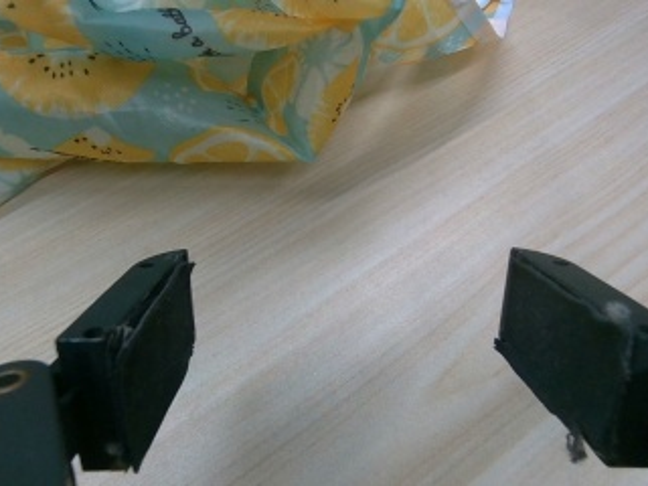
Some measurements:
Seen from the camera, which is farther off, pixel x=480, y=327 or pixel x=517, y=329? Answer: Comparing pixel x=480, y=327 with pixel x=517, y=329, the object at greater depth is pixel x=480, y=327.
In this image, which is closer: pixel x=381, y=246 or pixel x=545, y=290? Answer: Of pixel x=381, y=246 and pixel x=545, y=290, the lower depth value goes to pixel x=545, y=290.
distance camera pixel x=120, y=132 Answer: The distance between the lens and pixel x=120, y=132 is 6.2 inches.
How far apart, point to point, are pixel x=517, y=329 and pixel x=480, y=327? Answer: The actual distance between pixel x=517, y=329 and pixel x=480, y=327 is close to 2.0 inches.
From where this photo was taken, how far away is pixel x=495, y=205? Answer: The scene depth at pixel x=495, y=205 is 6.5 inches.
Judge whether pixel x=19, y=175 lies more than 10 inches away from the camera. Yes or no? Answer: No.
